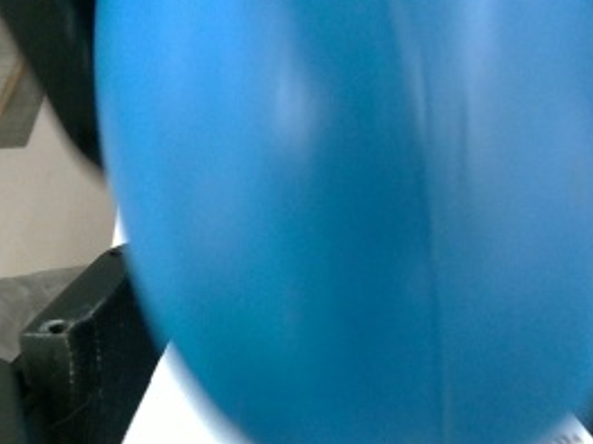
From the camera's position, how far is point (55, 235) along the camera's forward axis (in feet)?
3.752

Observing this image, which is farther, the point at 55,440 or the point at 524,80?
the point at 55,440

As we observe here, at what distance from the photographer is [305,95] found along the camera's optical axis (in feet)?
0.144

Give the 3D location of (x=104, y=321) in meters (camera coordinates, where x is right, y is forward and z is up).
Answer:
(-0.028, 0.071, -0.015)

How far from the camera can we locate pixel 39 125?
1.354 m

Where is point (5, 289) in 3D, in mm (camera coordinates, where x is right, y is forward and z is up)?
(-244, 407, -57)

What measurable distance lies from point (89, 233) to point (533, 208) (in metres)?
1.200

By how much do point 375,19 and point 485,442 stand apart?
5.0 centimetres

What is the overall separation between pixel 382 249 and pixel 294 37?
0.070 feet

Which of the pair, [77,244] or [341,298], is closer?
[341,298]

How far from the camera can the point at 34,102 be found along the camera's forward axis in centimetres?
140.4

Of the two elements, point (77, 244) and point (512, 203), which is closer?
point (512, 203)

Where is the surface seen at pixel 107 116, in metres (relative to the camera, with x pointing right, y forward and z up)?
(-0.022, 0.058, 0.012)

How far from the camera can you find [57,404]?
6.6 cm

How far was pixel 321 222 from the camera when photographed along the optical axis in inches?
1.86

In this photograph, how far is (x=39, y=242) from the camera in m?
1.137

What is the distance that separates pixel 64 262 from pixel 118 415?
113.9 centimetres

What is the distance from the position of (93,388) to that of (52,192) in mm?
1289

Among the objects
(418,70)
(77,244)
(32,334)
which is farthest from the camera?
(77,244)

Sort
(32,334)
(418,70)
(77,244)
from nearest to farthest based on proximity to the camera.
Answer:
1. (418,70)
2. (32,334)
3. (77,244)

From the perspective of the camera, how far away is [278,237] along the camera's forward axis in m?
0.048

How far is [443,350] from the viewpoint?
2.08 inches
